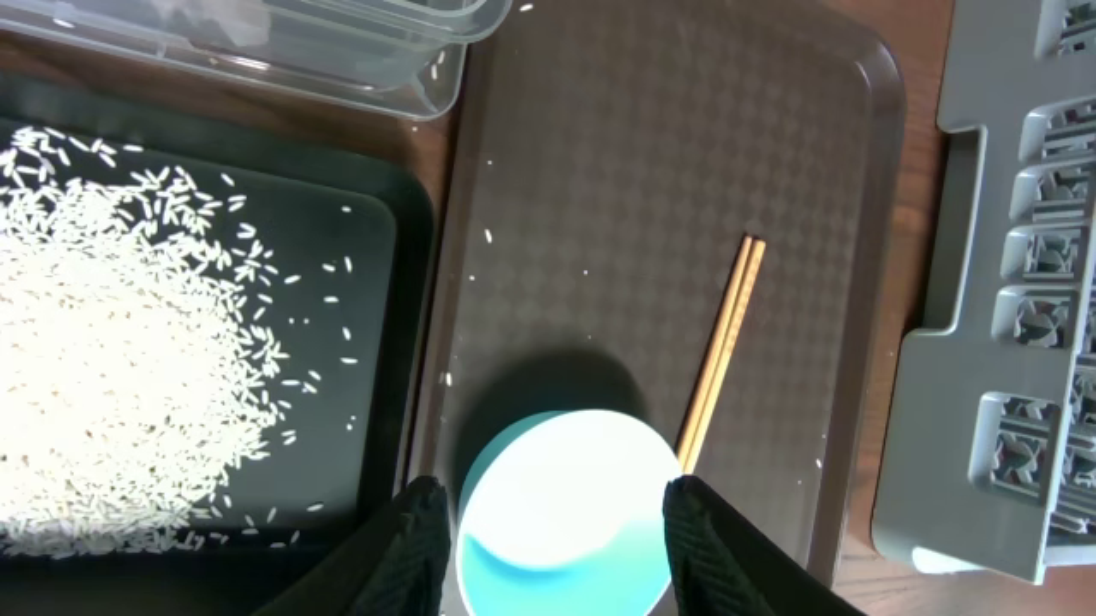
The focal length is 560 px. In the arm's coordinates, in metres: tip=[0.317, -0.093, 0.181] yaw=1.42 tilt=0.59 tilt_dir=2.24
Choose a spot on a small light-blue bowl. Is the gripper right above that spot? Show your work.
Small light-blue bowl: pixel (560, 536)
Where the gripper would land: (390, 366)
Error right in the picture: about 0.091 m
Error up in the picture: about -0.098 m
Picture right, in the arm's axes = (cos(yaw), sin(yaw)) = (cos(1.42), sin(1.42)) = (0.150, 0.989)
Picture up, in the arm's axes = (-sin(yaw), cos(yaw)) = (-0.989, 0.150)
Move = error right * picture right + error up * picture up = 0.091 * (0.150, 0.989) + (-0.098) * (-0.989, 0.150) = (0.111, 0.075) m
New position = tip + move = (0.317, -0.093) + (0.111, 0.075) = (0.428, -0.018) m
Length of the move = sqrt(0.111^2 + 0.075^2) = 0.134 m
Lined up (within 0.02 m)? 0.134 >= 0.02, so no
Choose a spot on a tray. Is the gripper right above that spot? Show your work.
Tray: pixel (687, 127)
Where the gripper would land: (390, 366)
Error right in the picture: about 0.169 m
Error up in the picture: about 0.132 m
Picture right, in the arm's axes = (cos(yaw), sin(yaw)) = (cos(1.42), sin(1.42)) = (0.150, 0.989)
Picture up, in the arm's axes = (-sin(yaw), cos(yaw)) = (-0.989, 0.150)
Move = error right * picture right + error up * picture up = 0.169 * (0.150, 0.989) + 0.132 * (-0.989, 0.150) = (-0.105, 0.187) m
New position = tip + move = (0.317, -0.093) + (-0.105, 0.187) = (0.212, 0.094) m
Length of the move = sqrt((-0.105)^2 + 0.187^2) = 0.214 m
Lined up (within 0.02 m)? 0.214 >= 0.02, so no
